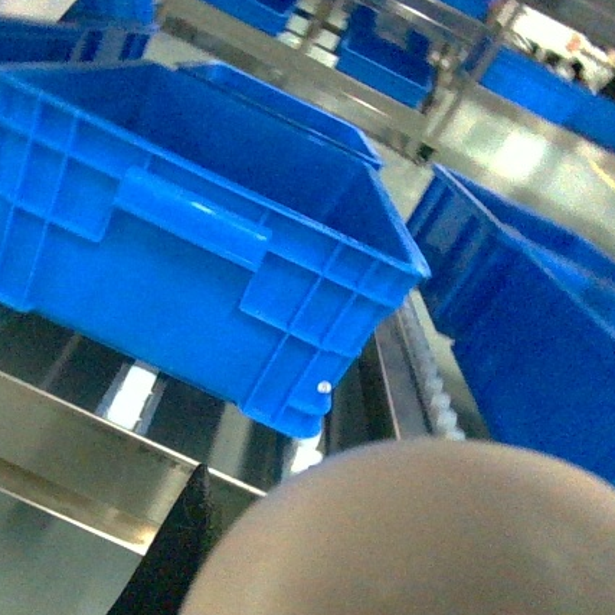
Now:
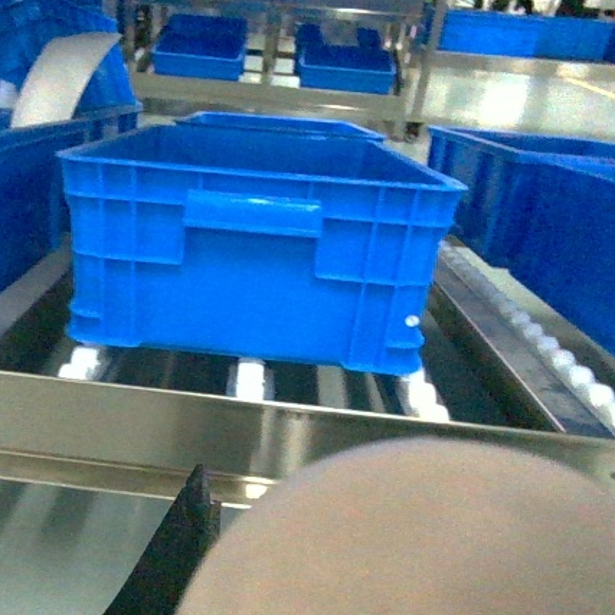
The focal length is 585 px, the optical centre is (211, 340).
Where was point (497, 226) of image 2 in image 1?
[458, 295]
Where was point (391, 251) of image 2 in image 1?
[327, 311]
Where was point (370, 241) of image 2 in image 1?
[310, 293]
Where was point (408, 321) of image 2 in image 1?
[319, 387]
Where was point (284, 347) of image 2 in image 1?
[184, 367]
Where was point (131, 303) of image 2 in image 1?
[34, 264]
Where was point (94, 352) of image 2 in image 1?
out of view
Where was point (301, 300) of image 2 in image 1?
[218, 326]
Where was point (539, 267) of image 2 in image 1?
[479, 352]
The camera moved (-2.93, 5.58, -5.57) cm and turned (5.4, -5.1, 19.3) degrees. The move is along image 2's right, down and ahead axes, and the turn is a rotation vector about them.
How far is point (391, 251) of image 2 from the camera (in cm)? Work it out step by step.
Same point in image 1: (327, 311)
Lens distortion: small
Without the rotation = (327, 311) rotated by (-5.4, 5.1, -19.3) degrees = (374, 319)
Parallax in y = 319 - 251 = 68 px
Pixels from centre = 319 - 340 = -21 px
Depth = (focal length · move down - pixels from centre · move ahead) / parallax = (585 · 5.58 - (-21) · (-5.57)) / 68 = (3264.3 - 116.97) / 68 = 3147.33 / 68 = 46.3 cm
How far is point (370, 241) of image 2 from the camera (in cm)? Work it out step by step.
Same point in image 1: (310, 293)
Lens distortion: small
Without the rotation = (310, 293) rotated by (-5.4, 5.1, -19.3) degrees = (351, 308)
Parallax in y = 308 - 241 = 67 px
Pixels from centre = 308 - 340 = -32 px
Depth = (focal length · move down - pixels from centre · move ahead) / parallax = (585 · 5.58 - (-32) · (-5.57)) / 67 = (3264.3 - 178.24) / 67 = 3086.06 / 67 = 46.1 cm
